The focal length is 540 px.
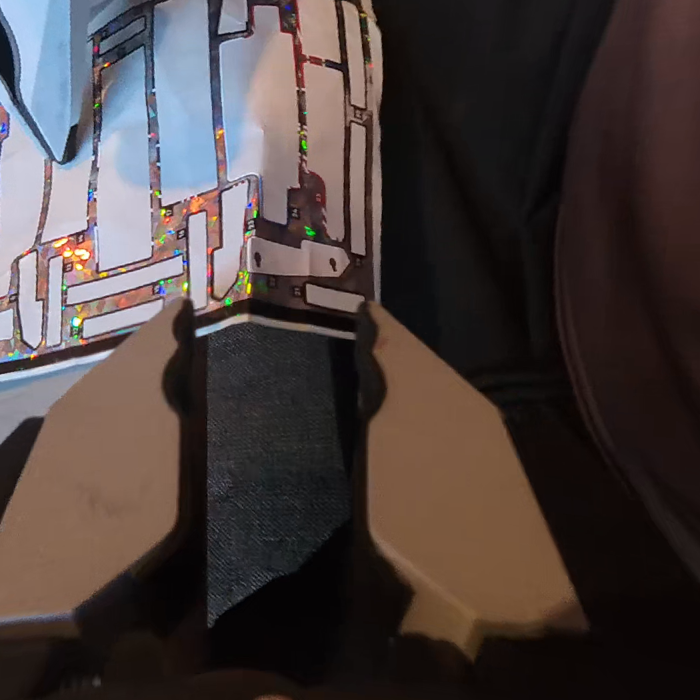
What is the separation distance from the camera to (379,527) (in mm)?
74

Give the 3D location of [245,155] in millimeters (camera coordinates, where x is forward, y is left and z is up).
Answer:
(164, 35, 60)

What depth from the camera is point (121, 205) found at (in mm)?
175

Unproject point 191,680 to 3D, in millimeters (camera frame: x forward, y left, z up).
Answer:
(52, 17, -33)

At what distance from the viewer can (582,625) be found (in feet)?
0.219

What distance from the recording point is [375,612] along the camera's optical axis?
76mm

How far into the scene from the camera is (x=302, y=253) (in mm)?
161

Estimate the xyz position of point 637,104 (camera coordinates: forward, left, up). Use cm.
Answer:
(13.8, -6.5, 5.8)

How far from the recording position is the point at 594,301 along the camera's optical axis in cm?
17.1

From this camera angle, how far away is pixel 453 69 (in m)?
0.241

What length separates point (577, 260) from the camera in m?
0.179

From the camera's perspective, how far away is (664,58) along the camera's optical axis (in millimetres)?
128
